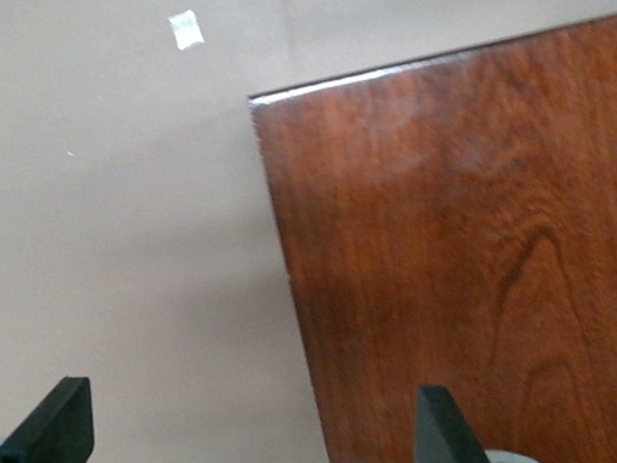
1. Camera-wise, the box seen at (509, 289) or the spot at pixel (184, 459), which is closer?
box seen at (509, 289)
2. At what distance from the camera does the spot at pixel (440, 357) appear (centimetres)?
36.3
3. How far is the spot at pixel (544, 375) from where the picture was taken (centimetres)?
36.9
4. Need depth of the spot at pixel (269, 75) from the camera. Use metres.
0.512
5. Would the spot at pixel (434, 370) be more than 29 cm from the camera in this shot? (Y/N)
Y
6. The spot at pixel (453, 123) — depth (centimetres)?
32.7
